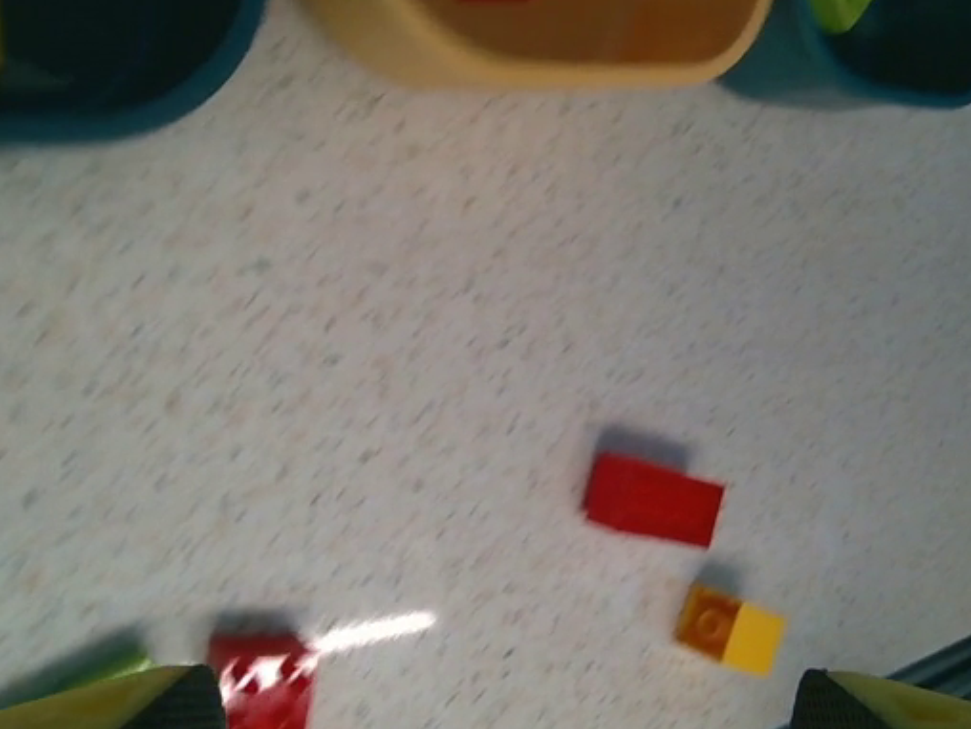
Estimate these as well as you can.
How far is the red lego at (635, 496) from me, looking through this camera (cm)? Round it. 31 cm
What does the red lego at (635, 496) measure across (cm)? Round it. 3 cm
